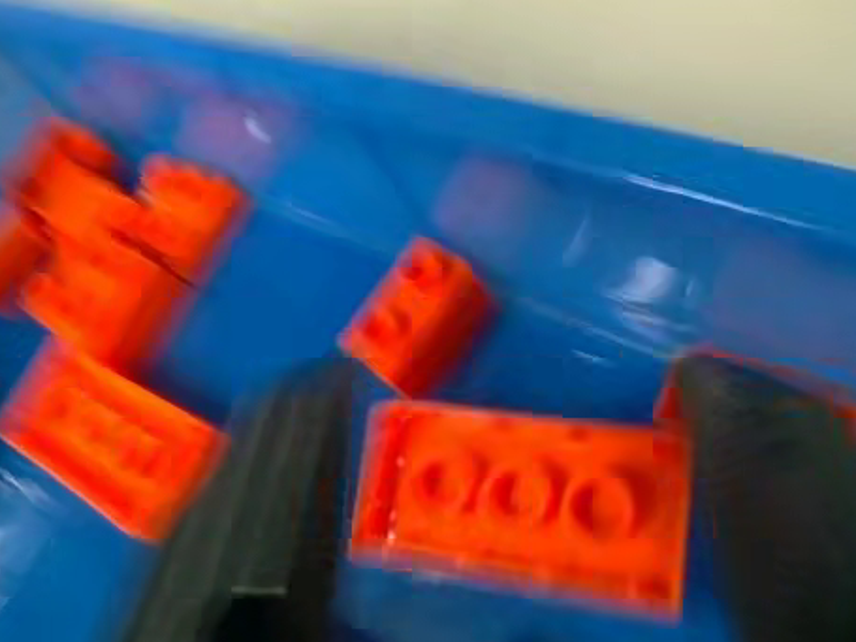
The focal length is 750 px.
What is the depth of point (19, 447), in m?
0.188
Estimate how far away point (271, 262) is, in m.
0.194
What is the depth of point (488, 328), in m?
0.162
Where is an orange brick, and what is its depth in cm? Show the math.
Position in the image: (523, 503)
Edges: (514, 586), (540, 419)
Apparent size = sqrt((540 - 514)^2 + (586 - 419)^2) = 169 px
Physical size: about 2.6 cm
Distance = focal length * physical size / apparent size = 750 * 2.6 / 169 = 11.5 cm
